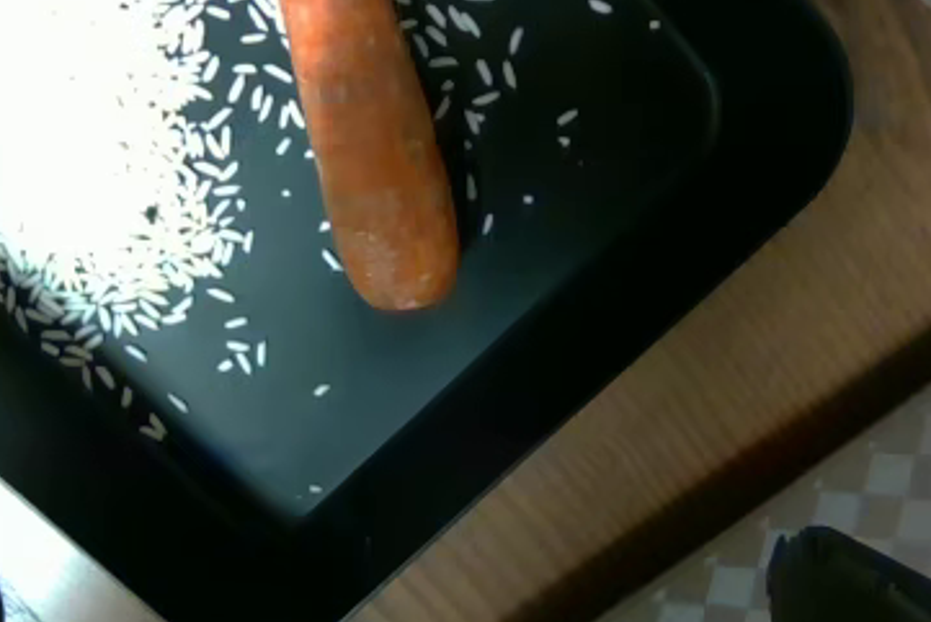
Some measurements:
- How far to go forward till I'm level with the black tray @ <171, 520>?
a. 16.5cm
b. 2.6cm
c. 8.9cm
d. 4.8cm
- c. 8.9cm
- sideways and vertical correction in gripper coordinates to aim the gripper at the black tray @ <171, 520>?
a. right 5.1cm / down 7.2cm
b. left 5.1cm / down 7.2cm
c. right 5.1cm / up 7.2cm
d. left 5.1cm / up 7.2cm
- b. left 5.1cm / down 7.2cm
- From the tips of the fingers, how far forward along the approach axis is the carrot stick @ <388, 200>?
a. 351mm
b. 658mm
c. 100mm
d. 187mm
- c. 100mm
